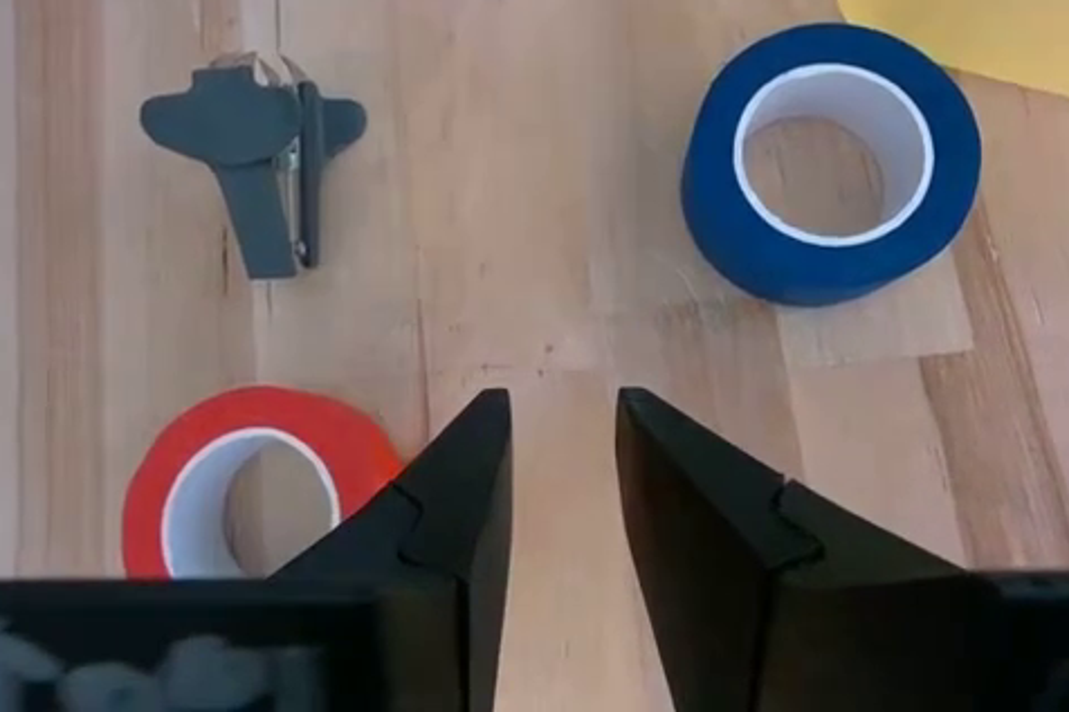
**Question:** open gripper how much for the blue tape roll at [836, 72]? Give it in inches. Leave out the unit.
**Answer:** 2.4

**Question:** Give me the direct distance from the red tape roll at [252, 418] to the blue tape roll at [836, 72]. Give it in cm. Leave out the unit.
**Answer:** 15.3

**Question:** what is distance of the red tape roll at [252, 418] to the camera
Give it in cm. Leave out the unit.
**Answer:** 16.6

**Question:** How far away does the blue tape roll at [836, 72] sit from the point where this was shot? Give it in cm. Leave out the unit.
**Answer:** 16.2

